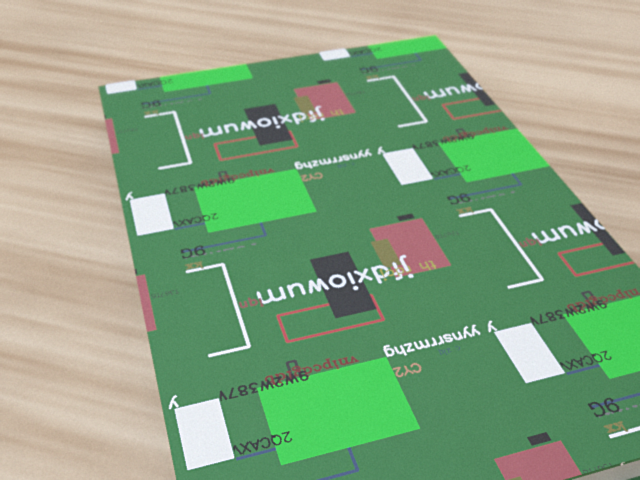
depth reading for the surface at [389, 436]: 7 in
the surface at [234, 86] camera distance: 11 in
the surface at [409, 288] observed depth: 8 in
